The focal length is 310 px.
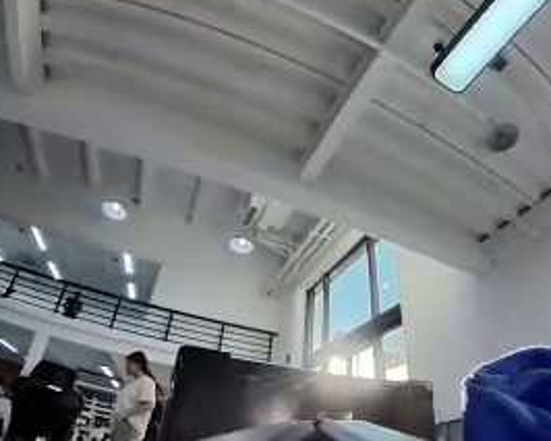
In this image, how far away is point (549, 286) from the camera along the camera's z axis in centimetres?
191.2

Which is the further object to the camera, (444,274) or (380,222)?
(444,274)

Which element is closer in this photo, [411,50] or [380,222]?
[411,50]

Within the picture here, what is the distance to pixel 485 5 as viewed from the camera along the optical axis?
1040 millimetres

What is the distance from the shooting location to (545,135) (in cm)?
172.9

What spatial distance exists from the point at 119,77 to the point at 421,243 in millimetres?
2497

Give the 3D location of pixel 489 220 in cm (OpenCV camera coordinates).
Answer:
(192.3, -5.1, 244.5)

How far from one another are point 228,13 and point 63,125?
4.023 ft

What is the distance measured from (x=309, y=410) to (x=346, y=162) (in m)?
2.04

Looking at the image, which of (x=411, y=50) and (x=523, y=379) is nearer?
(x=523, y=379)

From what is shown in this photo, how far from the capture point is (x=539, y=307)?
6.348ft

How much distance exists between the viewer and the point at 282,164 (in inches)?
84.60

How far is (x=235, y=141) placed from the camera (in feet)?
6.88

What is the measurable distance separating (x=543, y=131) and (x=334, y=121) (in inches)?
59.18

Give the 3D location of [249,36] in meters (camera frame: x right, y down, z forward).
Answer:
(-0.156, -1.007, 1.630)

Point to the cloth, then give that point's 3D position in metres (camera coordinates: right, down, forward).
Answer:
(523, 402), at (0.114, 0.082, 0.102)

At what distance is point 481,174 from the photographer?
2101mm

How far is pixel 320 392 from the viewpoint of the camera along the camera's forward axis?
37.6 cm
